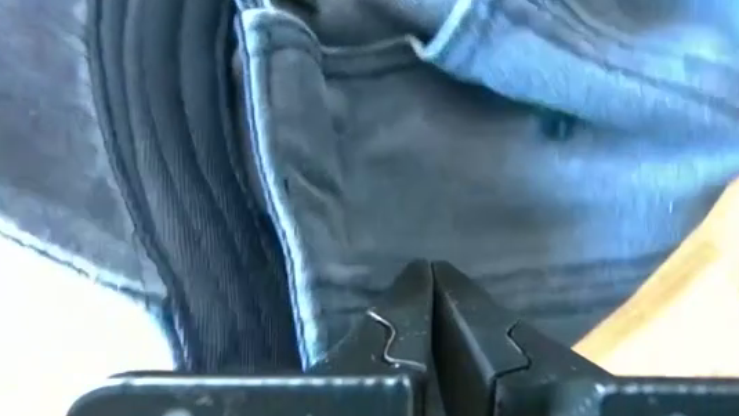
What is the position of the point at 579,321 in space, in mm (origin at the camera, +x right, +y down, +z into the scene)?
(63, 34, 131)

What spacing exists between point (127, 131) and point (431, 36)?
0.08 meters

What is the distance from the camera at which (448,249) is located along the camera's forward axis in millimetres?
124

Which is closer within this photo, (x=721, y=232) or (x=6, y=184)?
(x=6, y=184)

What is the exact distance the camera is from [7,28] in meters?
0.11

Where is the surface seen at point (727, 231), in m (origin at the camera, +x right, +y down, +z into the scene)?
(0.121, 0.008, 0.143)

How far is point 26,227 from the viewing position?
0.12 m

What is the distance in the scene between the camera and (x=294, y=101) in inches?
4.46

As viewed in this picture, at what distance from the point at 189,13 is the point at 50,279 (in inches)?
3.05

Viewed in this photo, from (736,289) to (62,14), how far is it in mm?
218

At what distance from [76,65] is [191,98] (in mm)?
28

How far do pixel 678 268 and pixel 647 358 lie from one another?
0.104 feet

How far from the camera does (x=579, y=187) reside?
0.13m

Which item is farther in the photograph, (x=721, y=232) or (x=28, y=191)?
(x=721, y=232)

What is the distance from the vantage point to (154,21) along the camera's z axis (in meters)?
0.12

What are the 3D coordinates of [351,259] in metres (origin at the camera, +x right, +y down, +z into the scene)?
(-0.004, 0.013, 0.118)

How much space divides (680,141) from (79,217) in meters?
0.16

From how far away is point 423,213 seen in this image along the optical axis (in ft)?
0.41

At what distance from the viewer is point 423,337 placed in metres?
0.07

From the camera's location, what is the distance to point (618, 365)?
0.461ft
